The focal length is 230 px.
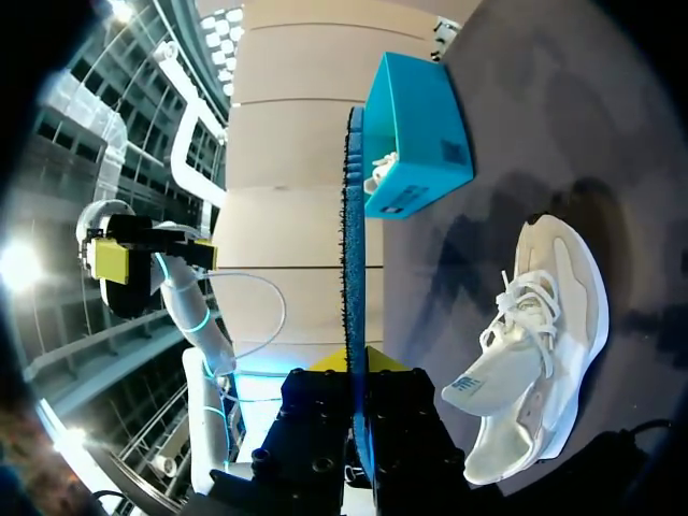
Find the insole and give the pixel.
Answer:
(353, 269)

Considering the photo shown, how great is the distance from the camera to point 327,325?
1.819 meters

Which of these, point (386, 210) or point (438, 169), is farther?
point (386, 210)

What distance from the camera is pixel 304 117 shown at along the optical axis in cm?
157.3

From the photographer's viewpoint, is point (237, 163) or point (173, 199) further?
point (173, 199)

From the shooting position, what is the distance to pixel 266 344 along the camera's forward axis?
5.971 feet

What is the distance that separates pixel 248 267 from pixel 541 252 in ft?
5.359

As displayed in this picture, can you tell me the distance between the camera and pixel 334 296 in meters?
1.704

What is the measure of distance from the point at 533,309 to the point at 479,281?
0.192m

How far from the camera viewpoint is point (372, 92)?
451 millimetres

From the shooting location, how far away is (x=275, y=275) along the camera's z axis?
1544 mm

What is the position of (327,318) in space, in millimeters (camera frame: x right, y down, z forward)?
(-255, 439, 1787)

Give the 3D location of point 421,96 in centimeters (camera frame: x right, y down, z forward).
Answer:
(11.4, -30.4, 31.4)

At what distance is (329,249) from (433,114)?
1377mm

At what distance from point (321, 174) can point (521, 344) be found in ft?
6.219

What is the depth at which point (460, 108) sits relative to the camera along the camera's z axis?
12.81 inches

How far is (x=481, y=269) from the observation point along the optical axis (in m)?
0.329

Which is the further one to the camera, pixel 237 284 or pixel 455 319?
pixel 237 284
